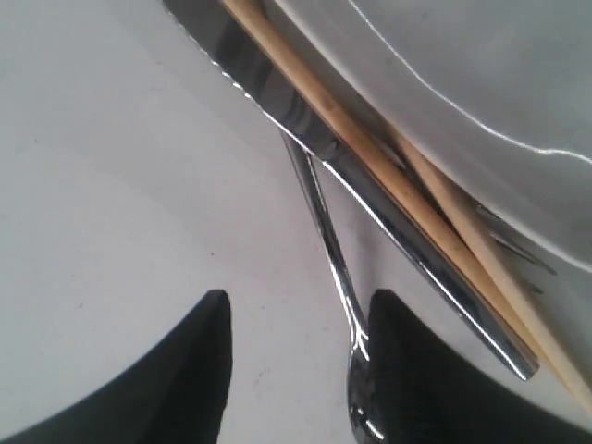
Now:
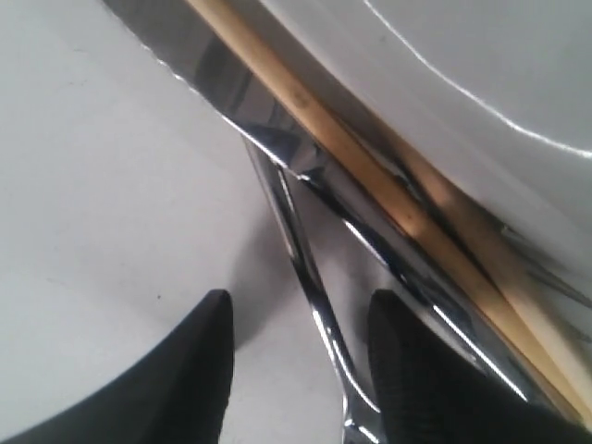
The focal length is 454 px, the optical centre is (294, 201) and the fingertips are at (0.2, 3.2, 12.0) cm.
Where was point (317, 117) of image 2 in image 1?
[339, 117]
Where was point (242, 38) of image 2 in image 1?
[284, 55]
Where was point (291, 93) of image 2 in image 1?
[320, 99]
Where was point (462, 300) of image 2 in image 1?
[444, 261]
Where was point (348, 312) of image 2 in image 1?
[357, 269]
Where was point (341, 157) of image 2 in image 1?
[356, 148]
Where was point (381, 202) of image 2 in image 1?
[383, 180]
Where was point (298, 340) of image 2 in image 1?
[318, 290]
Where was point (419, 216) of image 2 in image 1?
[413, 194]
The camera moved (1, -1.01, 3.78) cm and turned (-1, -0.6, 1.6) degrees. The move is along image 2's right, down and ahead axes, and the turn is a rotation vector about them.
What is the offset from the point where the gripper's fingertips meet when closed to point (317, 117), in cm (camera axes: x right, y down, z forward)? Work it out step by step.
Same point in image 1: (339, 117)
Lens distortion: small
With the camera's turn undone = (339, 117) rotated by (1, 0.6, -1.6) degrees = (341, 107)
Disparity in x = 341 - 317 = 24 px
Pixels from centre = 341 - 294 = 47 px
Depth = (focal length * move right - pixels from centre * move ahead) / disparity = (454 * 1 - 47 * 3.78) / 24 = (454 - 177.66) / 24 = 276.34 / 24 = 11.5 cm
Right of the camera = (x - centre x) * depth / focal length = (317 - 294) * 11.5 / 454 = 0.6 cm
Down from the camera = (y - centre y) * depth / focal length = (117 - 201) * 11.5 / 454 = -2.1 cm
From the fingertips = (right, down, depth) - fingertips = (0.6, -2.1, 11.5) - (0.2, 3.2, 12.0) = (0.4, -5.3, -0.5) cm
Would closing now pinch that exact spot? no
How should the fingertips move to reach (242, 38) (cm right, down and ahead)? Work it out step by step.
Same point in image 1: (284, 55)
Lens distortion: small
With the camera's turn undone = (284, 55) rotated by (1, 0.6, -1.6) degrees = (285, 47)
Disparity in x = 285 - 242 = 43 px
Pixels from centre = 285 - 294 = -9 px
Depth = (focal length * move right - pixels from centre * move ahead) / disparity = (454 * 1 - (-9) * 3.78) / 43 = (454 - (-34.02)) / 43 = 488.02 / 43 = 11.3 cm
Right of the camera = (x - centre x) * depth / focal length = (242 - 294) * 11.3 / 454 = -1.3 cm
Down from the camera = (y - centre y) * depth / focal length = (38 - 201) * 11.3 / 454 = -4.1 cm
From the fingertips = (right, down, depth) - fingertips = (-1.3, -4.1, 11.3) - (0.2, 3.2, 12.0) = (-1.5, -7.3, -0.7) cm
Would closing now pinch that exact spot? no
